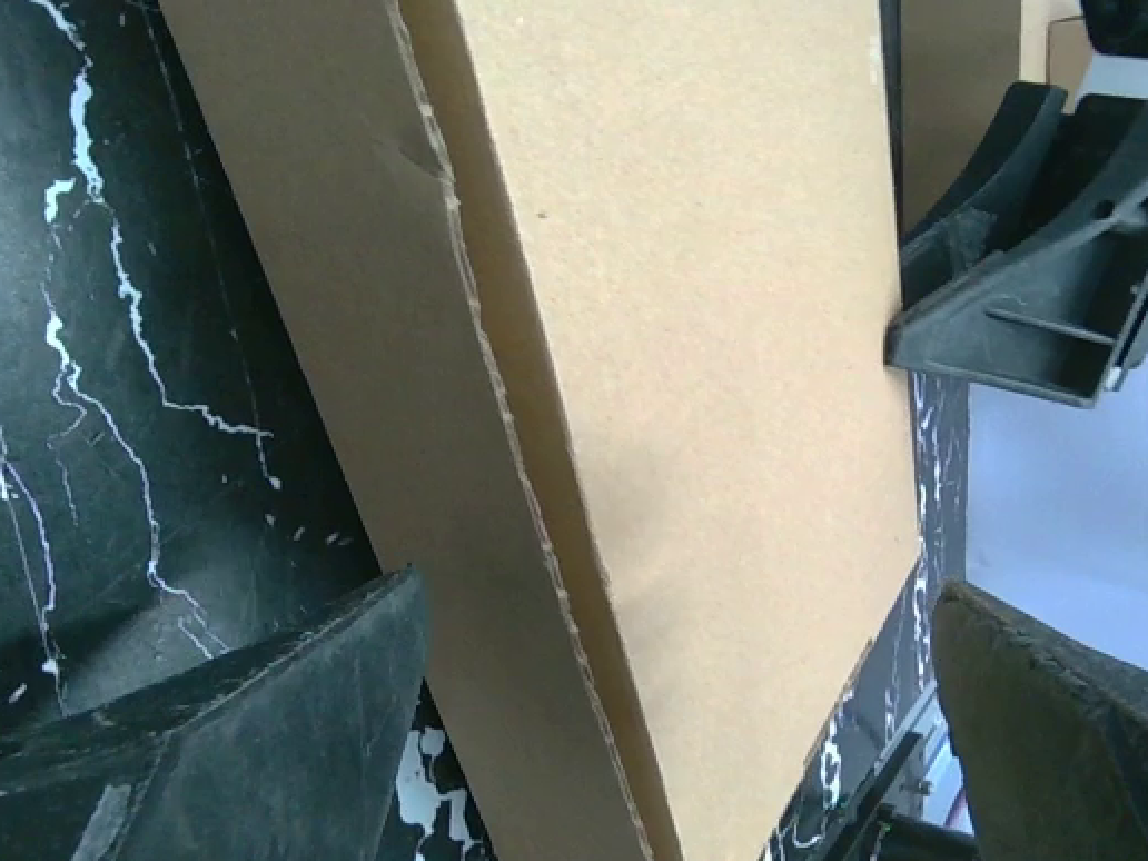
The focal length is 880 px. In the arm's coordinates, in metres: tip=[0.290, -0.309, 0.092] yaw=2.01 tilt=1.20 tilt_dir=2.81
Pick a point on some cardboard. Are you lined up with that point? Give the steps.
Cardboard: pixel (563, 196)
Spot straight below the gripper: (608, 587)
Error right in the image ≈ -0.014 m
Error up in the image ≈ 0.065 m
Image right, in the arm's axes = (cos(yaw), sin(yaw)) = (cos(2.01), sin(2.01)) = (-0.425, 0.905)
Image up, in the arm's axes = (-sin(yaw), cos(yaw)) = (-0.905, -0.425)
Move = error right × image right + error up × image up = -0.014 × (-0.425, 0.905) + 0.065 × (-0.905, -0.425) = (-0.053, -0.040) m
Goal = tip + move = (0.290, -0.309) + (-0.053, -0.040) = (0.237, -0.349) m
Distance to move = √((-0.053)² + (-0.040)²) = 0.066 m
Lined up (within 0.02 m)? 0.066 ≥ 0.02, so no
